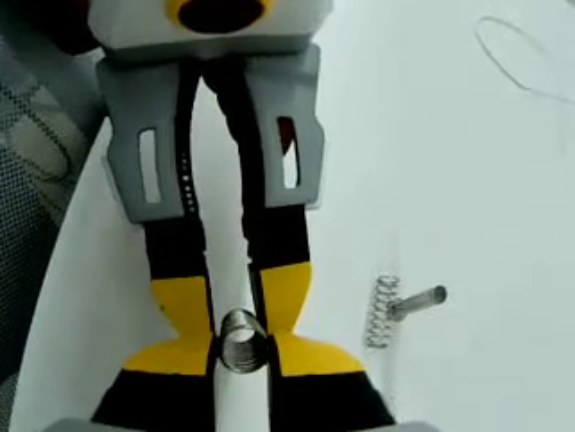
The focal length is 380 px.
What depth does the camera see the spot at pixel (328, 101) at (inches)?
12.7

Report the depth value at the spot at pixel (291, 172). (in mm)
144

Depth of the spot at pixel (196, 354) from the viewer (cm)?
9.4

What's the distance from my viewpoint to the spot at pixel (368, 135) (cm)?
31.6

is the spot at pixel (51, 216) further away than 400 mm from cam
No

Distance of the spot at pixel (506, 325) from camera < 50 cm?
Yes

